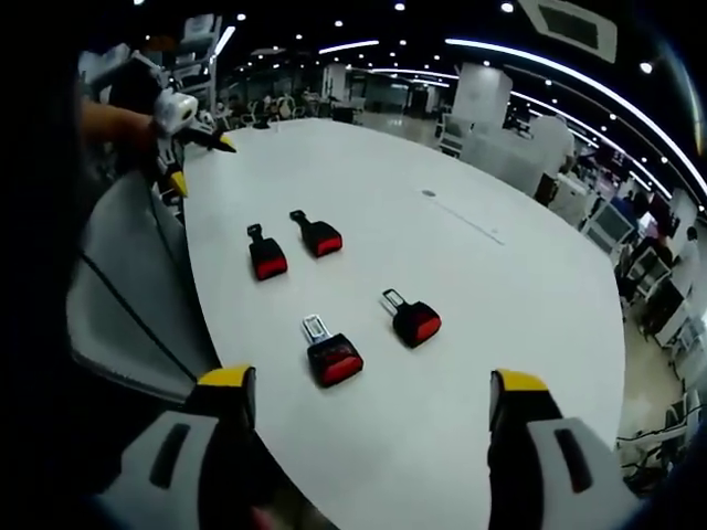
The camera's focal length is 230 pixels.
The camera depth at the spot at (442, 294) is 35.0cm.
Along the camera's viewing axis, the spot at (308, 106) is 416.9cm out.
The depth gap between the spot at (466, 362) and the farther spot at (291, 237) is 14.2cm.
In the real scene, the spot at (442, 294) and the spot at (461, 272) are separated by 7.6cm, point to point.
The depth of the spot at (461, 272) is 39.4cm.
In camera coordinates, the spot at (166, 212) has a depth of 34.5cm.
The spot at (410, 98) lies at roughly 433.9cm from the camera.
